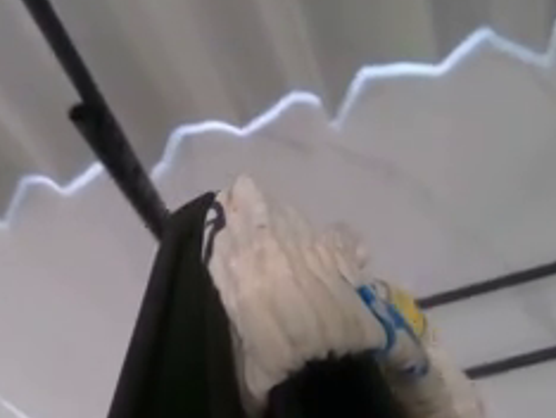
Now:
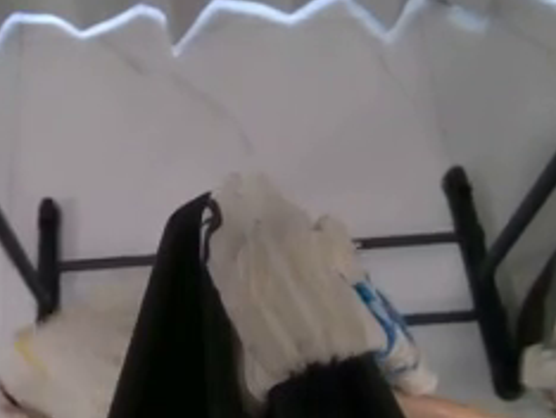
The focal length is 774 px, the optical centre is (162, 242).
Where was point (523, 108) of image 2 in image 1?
out of view
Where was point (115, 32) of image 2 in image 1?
[273, 122]
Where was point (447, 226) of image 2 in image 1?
out of view
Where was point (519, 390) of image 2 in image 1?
out of view
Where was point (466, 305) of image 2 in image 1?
out of view
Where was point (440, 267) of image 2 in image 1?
out of view
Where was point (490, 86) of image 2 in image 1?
out of view
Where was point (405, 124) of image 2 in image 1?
out of view
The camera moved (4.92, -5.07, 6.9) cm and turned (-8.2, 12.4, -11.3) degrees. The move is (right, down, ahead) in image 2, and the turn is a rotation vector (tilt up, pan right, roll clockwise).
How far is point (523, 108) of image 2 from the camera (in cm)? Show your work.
In image 1: out of view, so can't triangulate
Estimated depth ≈ 141.4 cm
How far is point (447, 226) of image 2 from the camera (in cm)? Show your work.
In image 1: out of view, so can't triangulate
Estimated depth ≈ 131.2 cm
